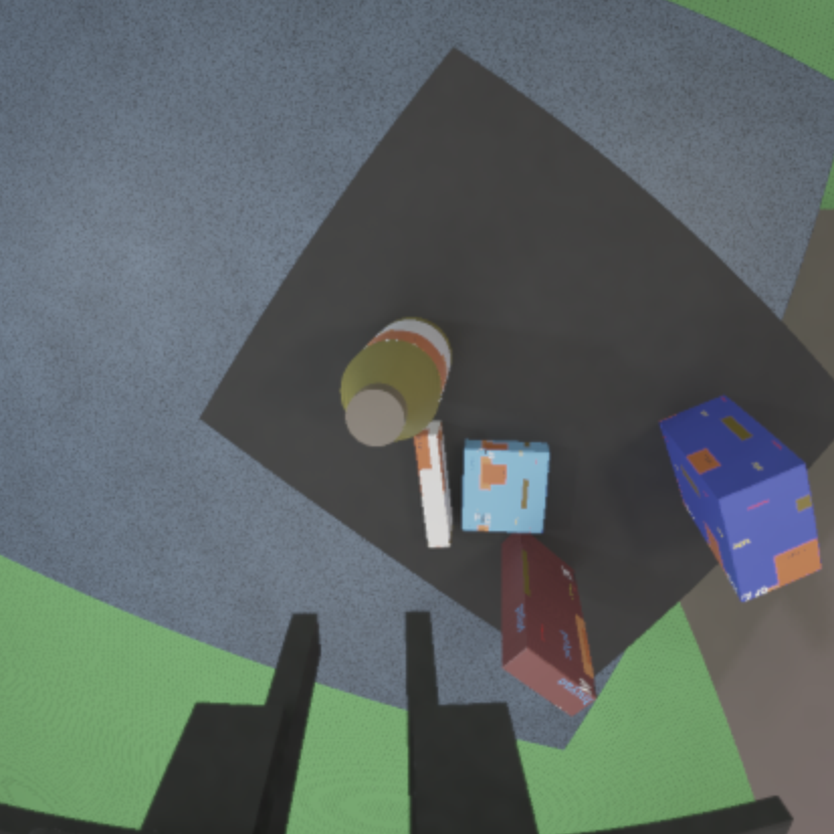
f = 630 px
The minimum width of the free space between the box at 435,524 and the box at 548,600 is 4.2 centimetres.
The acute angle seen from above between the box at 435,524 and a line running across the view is 83°.
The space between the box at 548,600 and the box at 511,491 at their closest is 0.5 centimetres.
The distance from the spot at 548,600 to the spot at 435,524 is 10.3 centimetres.
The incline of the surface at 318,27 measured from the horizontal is 0°.
